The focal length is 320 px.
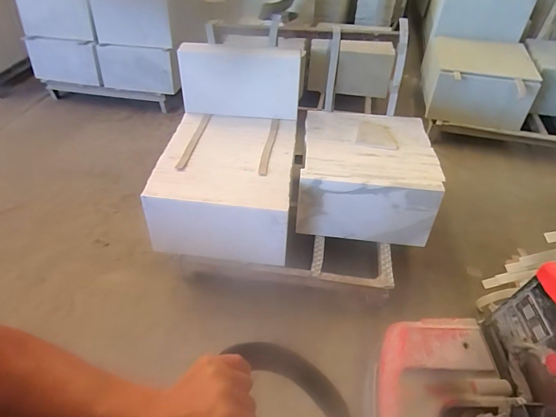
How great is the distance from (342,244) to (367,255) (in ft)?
0.418

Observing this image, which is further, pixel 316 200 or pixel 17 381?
pixel 316 200

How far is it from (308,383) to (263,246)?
1.009m

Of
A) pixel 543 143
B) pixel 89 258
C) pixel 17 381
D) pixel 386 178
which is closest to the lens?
pixel 17 381

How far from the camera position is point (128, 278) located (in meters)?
1.727

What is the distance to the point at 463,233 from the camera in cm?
184.7

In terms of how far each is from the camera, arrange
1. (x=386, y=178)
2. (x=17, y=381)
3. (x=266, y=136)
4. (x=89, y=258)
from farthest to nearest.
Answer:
(x=89, y=258) > (x=266, y=136) > (x=386, y=178) > (x=17, y=381)

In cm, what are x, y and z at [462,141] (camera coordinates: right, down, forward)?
(133.2, -48.6, 232.3)

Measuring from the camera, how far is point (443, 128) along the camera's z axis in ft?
7.560

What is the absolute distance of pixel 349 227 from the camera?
1.524 meters

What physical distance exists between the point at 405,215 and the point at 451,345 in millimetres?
617

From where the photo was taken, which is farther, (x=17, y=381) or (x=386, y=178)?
(x=386, y=178)

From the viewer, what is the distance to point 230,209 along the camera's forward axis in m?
1.339

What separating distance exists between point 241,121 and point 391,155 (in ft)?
2.585

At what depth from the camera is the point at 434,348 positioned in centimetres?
96.4

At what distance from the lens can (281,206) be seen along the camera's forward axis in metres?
1.313

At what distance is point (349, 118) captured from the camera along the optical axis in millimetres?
1796

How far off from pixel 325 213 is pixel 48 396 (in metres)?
1.266

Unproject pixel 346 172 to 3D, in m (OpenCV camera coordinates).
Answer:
(0.309, -0.160, 1.451)

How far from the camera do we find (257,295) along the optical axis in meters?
1.574

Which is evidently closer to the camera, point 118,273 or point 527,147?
point 118,273

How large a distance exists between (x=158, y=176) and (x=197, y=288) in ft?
1.870

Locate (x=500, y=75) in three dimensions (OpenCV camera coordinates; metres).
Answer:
(1.433, -0.856, 2.082)
